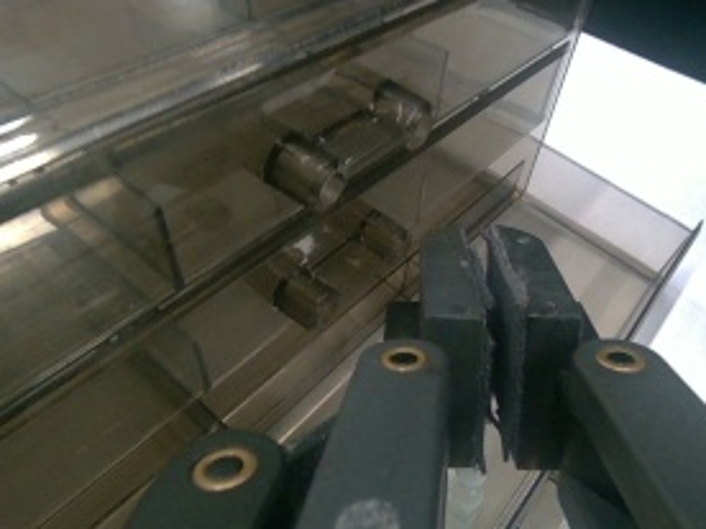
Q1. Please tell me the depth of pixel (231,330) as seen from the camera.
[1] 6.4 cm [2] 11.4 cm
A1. [2]

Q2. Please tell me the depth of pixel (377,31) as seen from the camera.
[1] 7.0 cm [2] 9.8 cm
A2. [2]

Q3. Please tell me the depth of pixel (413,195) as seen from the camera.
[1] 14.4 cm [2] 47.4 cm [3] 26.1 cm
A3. [1]

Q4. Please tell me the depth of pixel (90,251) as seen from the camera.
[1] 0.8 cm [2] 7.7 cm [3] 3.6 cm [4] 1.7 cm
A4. [2]

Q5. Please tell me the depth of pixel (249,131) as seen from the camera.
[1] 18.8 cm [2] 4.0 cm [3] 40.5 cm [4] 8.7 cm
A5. [4]

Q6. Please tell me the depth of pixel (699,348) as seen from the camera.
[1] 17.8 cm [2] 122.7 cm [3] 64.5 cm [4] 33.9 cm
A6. [1]

